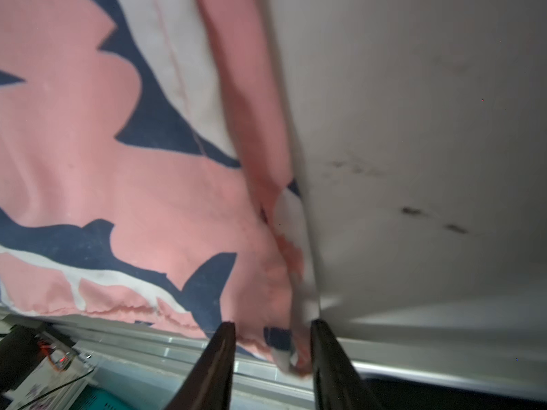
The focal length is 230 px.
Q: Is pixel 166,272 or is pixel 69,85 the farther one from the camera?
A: pixel 166,272
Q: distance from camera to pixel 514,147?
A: approximately 4.6 centimetres
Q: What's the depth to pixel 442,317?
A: approximately 7.5 centimetres
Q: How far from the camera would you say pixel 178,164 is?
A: approximately 6.6 centimetres
